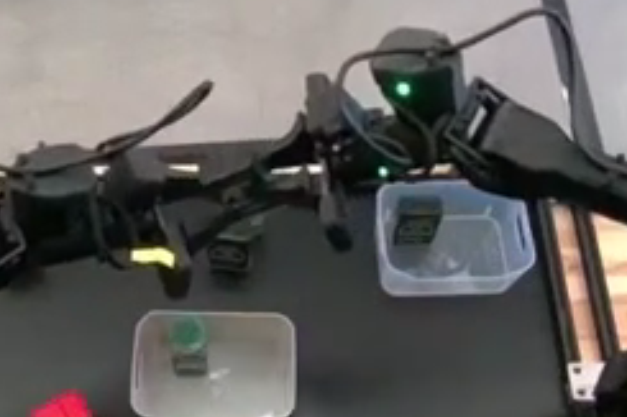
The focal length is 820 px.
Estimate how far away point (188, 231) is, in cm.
78.1
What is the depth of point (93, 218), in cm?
77.9
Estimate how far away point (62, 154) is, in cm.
71.7
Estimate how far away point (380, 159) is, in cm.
75.6
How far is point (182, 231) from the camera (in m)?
0.791
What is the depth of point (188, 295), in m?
0.799
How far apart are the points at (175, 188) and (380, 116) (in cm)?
22.5
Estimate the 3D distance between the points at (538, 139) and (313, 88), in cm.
22.0
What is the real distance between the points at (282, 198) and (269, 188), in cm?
1.6
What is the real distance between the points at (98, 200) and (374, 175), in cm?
26.5
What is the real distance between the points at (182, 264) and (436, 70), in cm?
27.9
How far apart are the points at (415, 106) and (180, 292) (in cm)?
27.7
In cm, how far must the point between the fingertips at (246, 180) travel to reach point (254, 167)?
1.7
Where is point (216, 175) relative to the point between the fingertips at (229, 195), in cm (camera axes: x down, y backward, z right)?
-2.2, -0.5, -1.3
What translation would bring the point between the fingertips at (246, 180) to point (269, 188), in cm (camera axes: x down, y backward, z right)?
1.1, 2.6, 2.2
